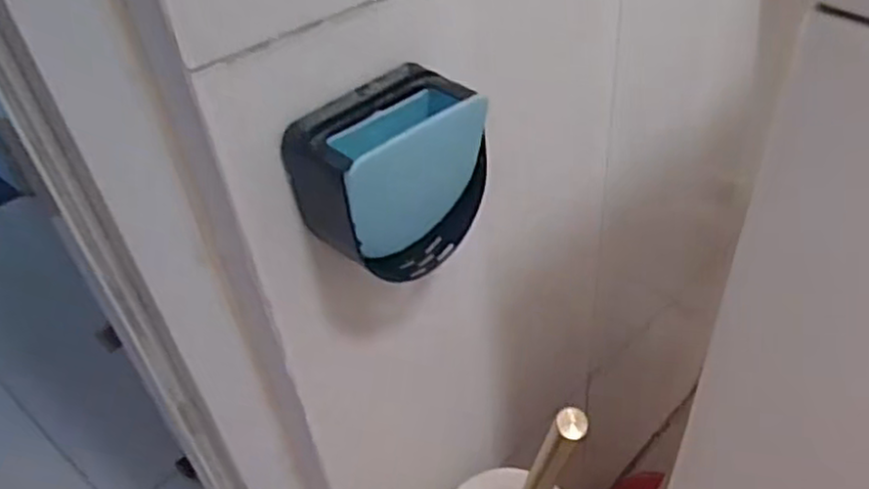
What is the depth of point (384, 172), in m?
0.338
